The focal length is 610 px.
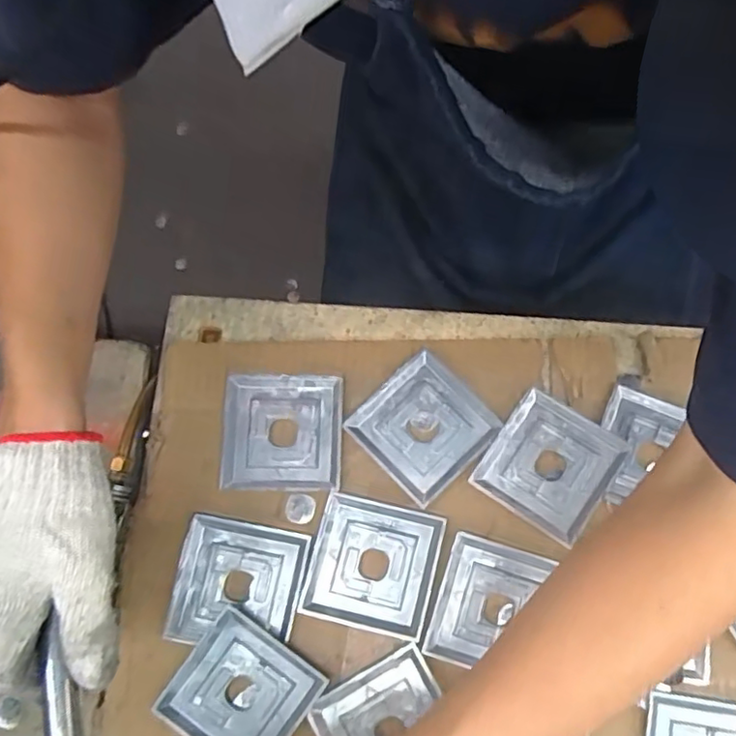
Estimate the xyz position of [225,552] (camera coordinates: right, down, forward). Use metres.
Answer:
(-0.103, 0.137, 0.447)

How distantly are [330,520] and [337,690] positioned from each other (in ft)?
0.390

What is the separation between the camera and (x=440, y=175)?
53.6cm

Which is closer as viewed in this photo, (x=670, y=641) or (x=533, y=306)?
(x=670, y=641)

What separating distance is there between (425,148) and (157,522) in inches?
14.64

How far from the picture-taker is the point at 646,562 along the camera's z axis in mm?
240

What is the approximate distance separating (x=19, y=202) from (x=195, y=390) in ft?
0.552

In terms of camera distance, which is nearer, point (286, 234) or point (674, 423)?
point (674, 423)

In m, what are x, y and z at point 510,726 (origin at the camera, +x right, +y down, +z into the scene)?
(0.063, 0.158, 0.249)

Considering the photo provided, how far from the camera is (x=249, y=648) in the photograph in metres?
0.422

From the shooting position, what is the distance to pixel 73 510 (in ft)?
1.092

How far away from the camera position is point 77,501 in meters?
0.336

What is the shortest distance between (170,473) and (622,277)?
0.398 m

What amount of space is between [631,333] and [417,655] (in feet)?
0.981

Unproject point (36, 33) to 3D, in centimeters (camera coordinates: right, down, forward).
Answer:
(-16.5, -16.7, 34.3)

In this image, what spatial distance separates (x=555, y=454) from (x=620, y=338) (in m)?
0.112

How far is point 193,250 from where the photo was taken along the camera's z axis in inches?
52.47

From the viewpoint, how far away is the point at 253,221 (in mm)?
1415

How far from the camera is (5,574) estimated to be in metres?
0.319

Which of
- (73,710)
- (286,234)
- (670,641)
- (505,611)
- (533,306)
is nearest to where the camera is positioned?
(670,641)

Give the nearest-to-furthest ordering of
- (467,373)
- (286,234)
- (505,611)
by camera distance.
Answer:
1. (505,611)
2. (467,373)
3. (286,234)

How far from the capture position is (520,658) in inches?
10.28

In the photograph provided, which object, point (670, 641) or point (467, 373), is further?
point (467, 373)
